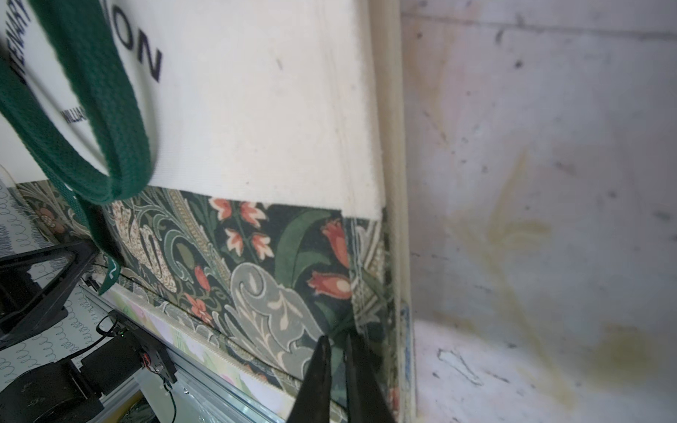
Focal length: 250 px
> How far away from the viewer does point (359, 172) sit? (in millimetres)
66
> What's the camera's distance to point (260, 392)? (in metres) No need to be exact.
0.22
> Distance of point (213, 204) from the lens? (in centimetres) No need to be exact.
10
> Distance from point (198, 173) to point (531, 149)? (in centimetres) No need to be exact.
11
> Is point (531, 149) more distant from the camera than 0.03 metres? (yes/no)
Yes
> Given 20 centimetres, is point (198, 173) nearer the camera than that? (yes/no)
Yes
